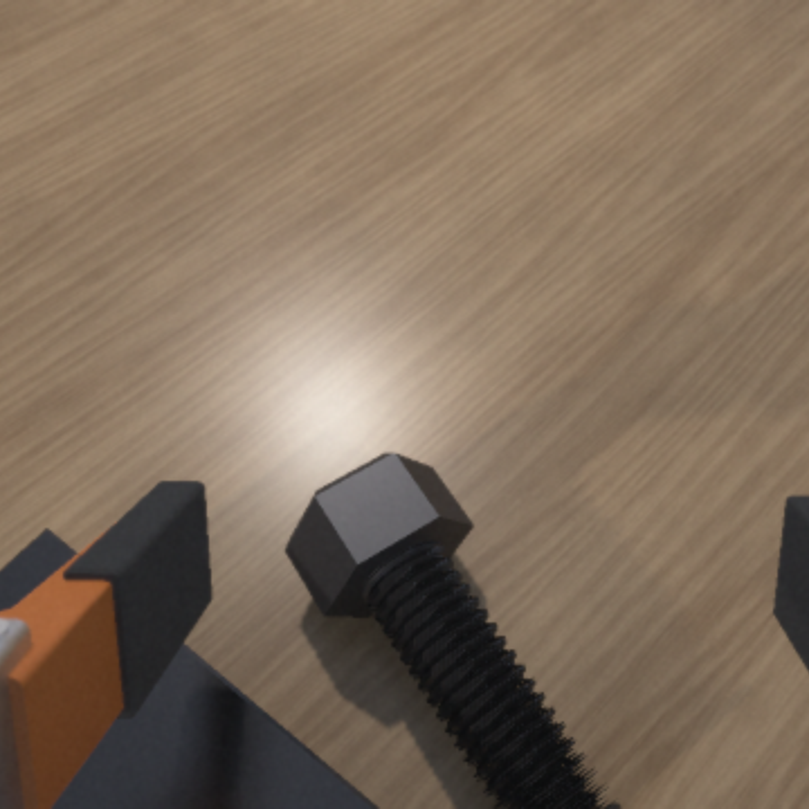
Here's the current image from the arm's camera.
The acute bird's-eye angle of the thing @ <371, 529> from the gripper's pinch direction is 54 deg.
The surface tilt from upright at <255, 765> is 90 deg.
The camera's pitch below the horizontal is 59 deg.
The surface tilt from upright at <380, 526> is 90 deg.
